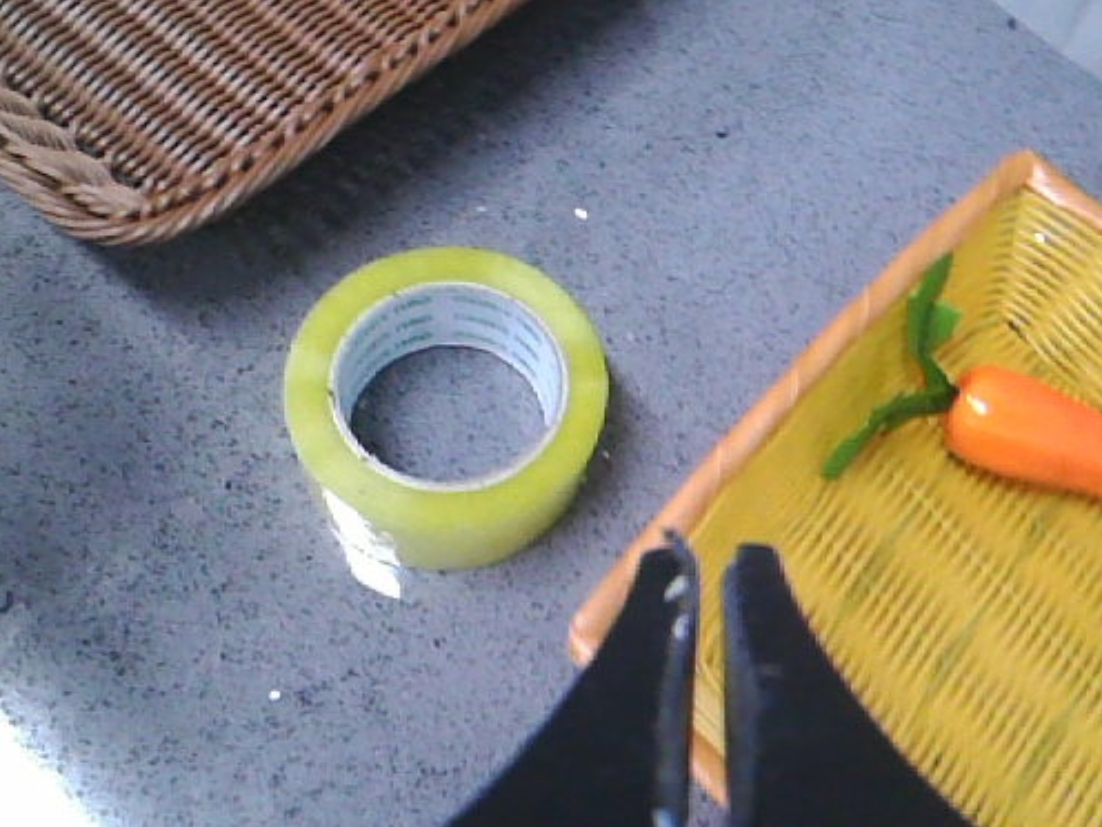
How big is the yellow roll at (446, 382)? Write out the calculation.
Actual span ≈ 11.5 cm
Edge pixels: (446, 247), (446, 568)
Span in pixels = 568 - 247 = 321 px
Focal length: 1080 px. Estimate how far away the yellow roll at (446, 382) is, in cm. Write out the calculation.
Depth = focal length · actual span / span in pixels = 1080 · 11.5 / 321 = 38.7 cm
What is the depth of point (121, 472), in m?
0.389
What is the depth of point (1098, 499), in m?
0.455
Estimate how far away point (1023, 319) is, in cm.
48.1
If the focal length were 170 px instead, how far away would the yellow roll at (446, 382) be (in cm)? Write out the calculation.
Depth = focal length · actual span / span in pixels = 170 · 11.5 / 321 = 6.1 cm
